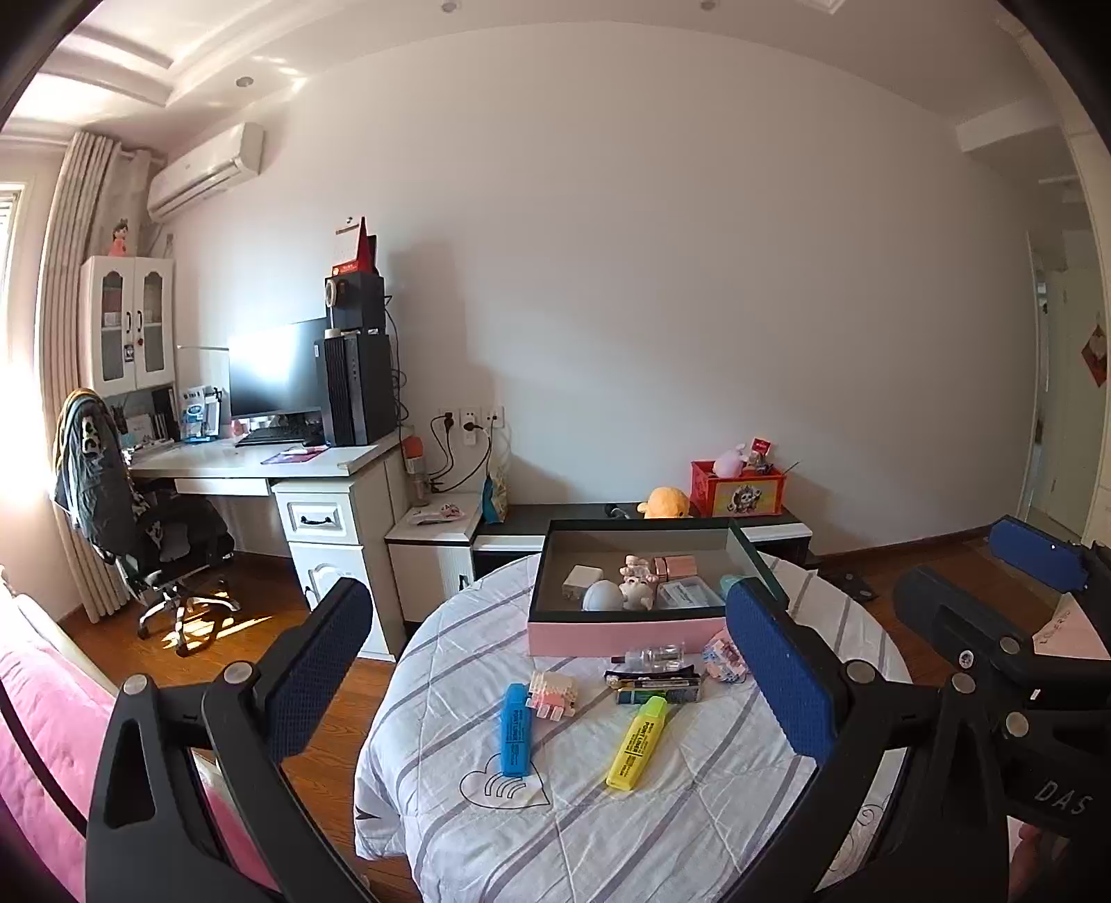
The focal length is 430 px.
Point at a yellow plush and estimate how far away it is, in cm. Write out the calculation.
Location: (665, 503)
Opposite edges: (642, 502), (689, 502)
Size in pixels = 689 - 642 = 47 px
Actual size ≈ 16.0 cm
Depth = focal length × actual size / size in pixels = 430 × 16.0 / 47 = 146.4 cm
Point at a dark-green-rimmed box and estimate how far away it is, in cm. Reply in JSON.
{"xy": [561, 628], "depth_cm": 40.7}
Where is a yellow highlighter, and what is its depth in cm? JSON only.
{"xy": [646, 728], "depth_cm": 29.5}
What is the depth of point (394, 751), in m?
0.286
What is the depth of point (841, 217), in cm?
134.3
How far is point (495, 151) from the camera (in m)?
1.374
